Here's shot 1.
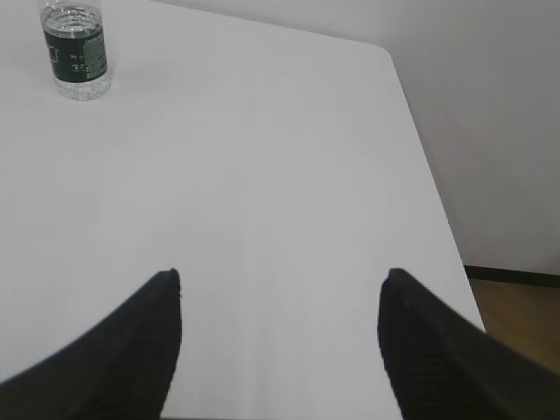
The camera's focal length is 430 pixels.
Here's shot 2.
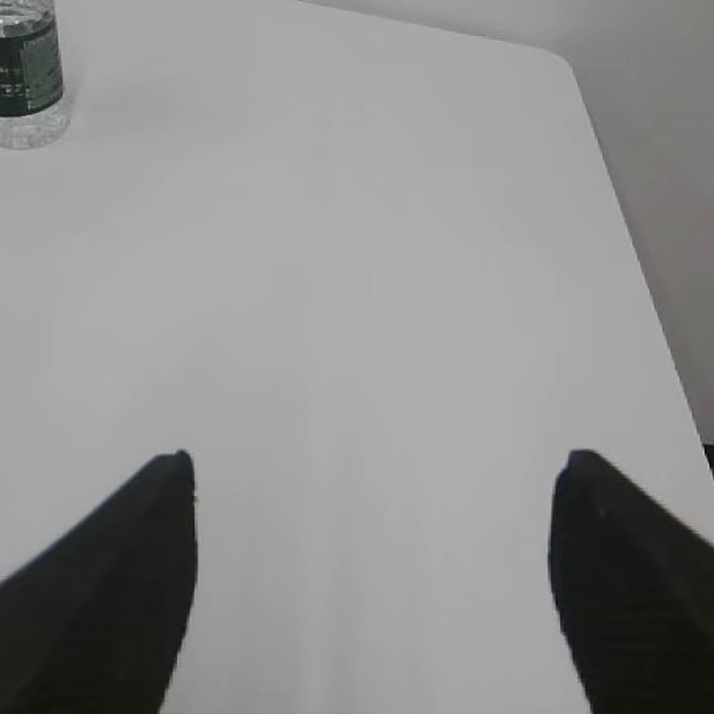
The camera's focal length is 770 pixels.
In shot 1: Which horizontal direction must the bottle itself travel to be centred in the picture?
Right
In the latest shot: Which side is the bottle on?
Left
